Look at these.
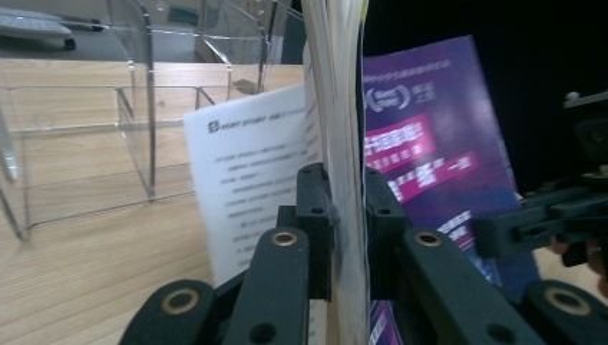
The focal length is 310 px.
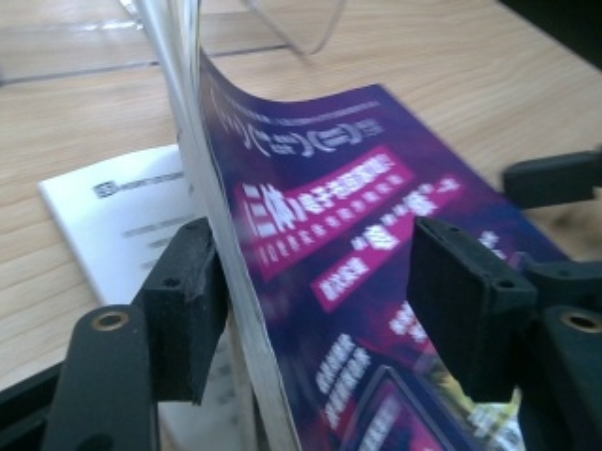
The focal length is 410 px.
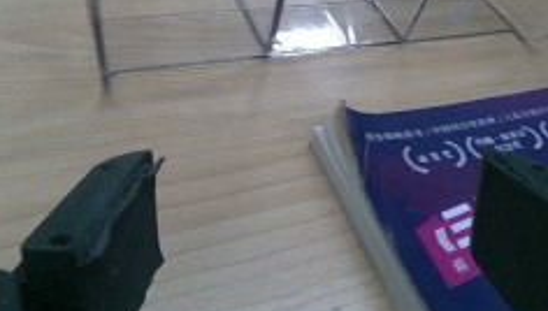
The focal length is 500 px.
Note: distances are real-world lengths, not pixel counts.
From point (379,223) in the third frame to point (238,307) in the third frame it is 5.7 cm.
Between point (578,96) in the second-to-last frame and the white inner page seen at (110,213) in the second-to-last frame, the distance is 36.3 cm.
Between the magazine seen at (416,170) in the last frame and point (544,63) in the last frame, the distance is 13.9 cm.
